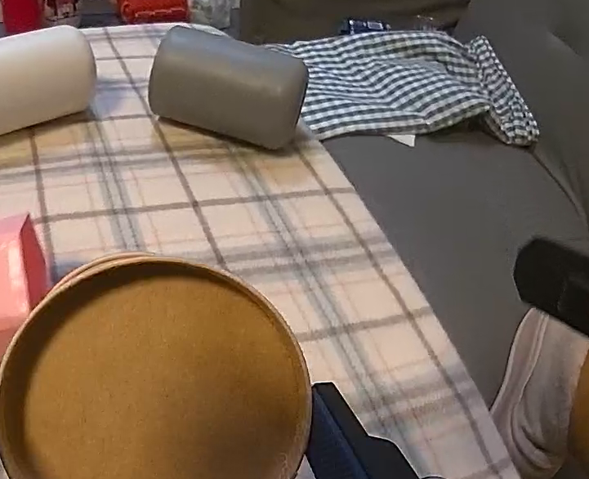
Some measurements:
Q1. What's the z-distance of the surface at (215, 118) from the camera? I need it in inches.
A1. 13.6 inches

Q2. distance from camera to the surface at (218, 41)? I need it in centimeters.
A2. 33.6 centimeters

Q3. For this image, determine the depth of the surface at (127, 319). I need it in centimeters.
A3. 11.2 centimeters

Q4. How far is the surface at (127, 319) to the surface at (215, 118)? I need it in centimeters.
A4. 25.7 centimeters

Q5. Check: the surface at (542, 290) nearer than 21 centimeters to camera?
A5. yes

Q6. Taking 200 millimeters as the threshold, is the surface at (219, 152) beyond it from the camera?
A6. yes

